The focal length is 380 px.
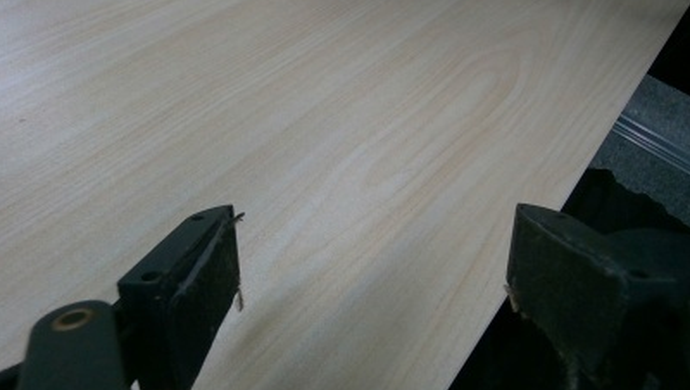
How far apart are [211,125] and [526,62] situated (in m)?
0.17

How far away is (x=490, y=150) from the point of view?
0.17 m

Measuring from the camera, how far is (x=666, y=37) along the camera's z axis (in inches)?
9.30

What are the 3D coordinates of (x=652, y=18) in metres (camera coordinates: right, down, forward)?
(0.203, -0.116, 0.246)

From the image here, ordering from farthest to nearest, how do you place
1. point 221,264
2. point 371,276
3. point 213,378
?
point 371,276, point 213,378, point 221,264

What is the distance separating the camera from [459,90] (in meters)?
0.19

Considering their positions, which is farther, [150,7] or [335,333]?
[150,7]

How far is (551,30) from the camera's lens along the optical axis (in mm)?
226

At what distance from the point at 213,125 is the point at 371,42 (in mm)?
96

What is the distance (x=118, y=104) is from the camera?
0.16 m

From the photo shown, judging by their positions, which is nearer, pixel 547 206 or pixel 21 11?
pixel 547 206

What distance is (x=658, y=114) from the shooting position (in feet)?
3.63

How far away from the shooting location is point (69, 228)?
12.8 cm

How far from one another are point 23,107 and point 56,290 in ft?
0.28

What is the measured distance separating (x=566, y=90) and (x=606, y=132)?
3.0 centimetres

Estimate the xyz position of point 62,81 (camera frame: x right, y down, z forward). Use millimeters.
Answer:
(-122, -49, 161)

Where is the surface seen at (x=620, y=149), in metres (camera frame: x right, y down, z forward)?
(0.757, -0.126, 1.023)

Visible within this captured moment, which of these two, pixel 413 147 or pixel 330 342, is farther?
pixel 413 147

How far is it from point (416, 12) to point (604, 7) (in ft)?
0.44

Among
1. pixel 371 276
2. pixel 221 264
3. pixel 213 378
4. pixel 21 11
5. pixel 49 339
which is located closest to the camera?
pixel 49 339

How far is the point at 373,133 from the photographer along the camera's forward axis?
0.547 feet

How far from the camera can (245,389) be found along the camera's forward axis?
110 millimetres

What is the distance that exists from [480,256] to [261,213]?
0.09 meters
